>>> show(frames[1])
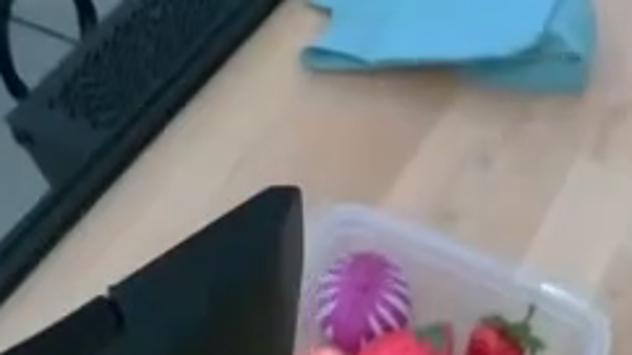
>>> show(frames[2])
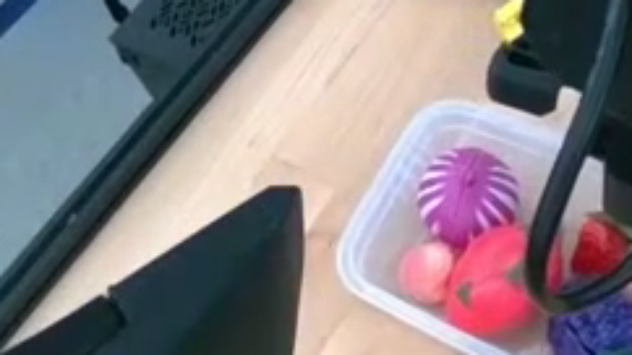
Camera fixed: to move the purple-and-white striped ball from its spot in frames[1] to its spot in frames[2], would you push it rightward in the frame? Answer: yes
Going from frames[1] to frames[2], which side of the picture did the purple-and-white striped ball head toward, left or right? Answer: right
